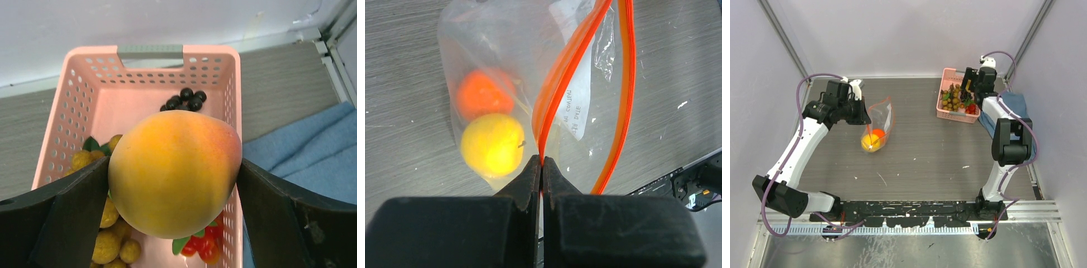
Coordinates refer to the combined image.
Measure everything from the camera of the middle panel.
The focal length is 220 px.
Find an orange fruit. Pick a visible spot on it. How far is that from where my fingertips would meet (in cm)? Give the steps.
Where the fingertips would meet: pixel (540, 160), depth ≈ 14.9 cm
Orange fruit: pixel (479, 93), depth ≈ 34.3 cm
Forward = object depth − fingertip depth = 34.3 − 14.9 = 19.4 cm
Right of the fingertips ≈ -9.8 cm
Down from the fingertips ≈ -8.1 cm
Distance = √(forward² + right² + down²) = √(19.4² + (-9.8)² + (-8.1)²) = 23.2 cm
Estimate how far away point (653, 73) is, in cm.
45.5
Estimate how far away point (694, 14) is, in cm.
46.4
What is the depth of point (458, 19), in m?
0.318
